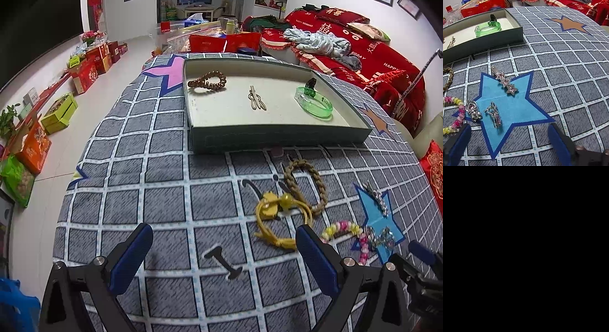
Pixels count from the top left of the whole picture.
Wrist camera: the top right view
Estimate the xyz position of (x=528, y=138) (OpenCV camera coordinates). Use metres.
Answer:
(0.005, 0.064, 0.119)

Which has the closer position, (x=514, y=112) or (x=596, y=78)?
(x=514, y=112)

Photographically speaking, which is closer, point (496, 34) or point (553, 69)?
point (553, 69)

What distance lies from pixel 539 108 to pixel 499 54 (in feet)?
0.44

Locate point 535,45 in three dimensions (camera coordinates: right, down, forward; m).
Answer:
(0.022, -0.079, 0.228)

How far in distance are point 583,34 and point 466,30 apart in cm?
35.9

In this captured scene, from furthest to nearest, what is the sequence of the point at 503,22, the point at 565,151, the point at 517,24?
the point at 503,22, the point at 517,24, the point at 565,151

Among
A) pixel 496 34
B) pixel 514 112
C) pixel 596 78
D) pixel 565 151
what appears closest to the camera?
pixel 565 151

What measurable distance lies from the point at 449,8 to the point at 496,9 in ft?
1.45

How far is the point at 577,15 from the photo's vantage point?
0.40 m

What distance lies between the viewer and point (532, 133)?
0.12 meters

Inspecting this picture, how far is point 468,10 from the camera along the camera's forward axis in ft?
2.00

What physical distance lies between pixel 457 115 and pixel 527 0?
245.6cm

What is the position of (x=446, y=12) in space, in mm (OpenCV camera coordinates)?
(-631, -639, 636)

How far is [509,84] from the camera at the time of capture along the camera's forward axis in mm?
158

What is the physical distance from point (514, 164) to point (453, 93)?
0.15 metres

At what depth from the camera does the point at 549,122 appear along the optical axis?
0.13 metres

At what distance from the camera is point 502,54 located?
8.34 inches

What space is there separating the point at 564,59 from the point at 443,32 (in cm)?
41.0

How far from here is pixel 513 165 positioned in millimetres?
99

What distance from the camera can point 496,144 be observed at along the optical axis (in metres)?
0.11

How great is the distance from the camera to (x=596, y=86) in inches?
6.47

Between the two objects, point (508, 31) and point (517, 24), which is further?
point (517, 24)
